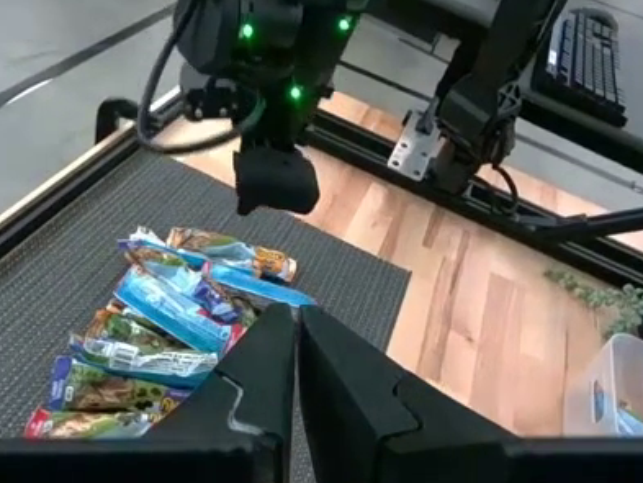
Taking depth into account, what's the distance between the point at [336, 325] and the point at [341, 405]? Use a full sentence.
The point at [336, 325] and the point at [341, 405] are 2.2 cm apart.
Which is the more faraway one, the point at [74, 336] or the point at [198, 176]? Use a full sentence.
Out of the point at [74, 336] and the point at [198, 176], the one further from the camera is the point at [198, 176].
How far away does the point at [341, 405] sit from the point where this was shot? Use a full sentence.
Seen from the camera, the point at [341, 405] lies at a depth of 7.4 cm.
